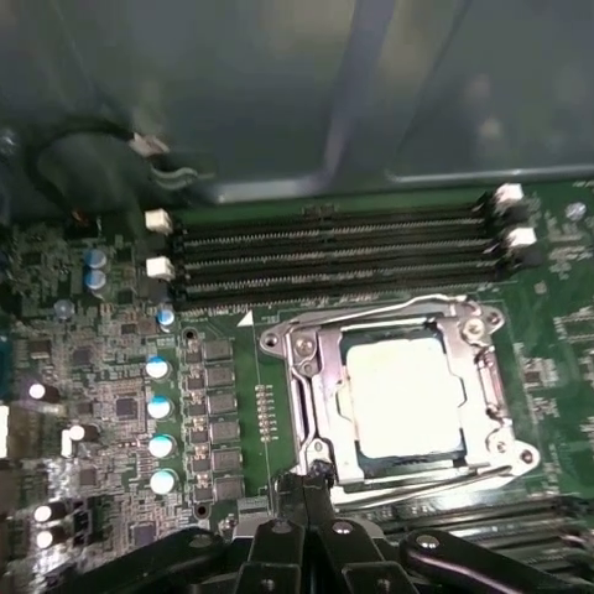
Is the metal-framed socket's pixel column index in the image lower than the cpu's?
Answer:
Yes
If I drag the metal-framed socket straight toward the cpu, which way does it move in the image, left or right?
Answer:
Right
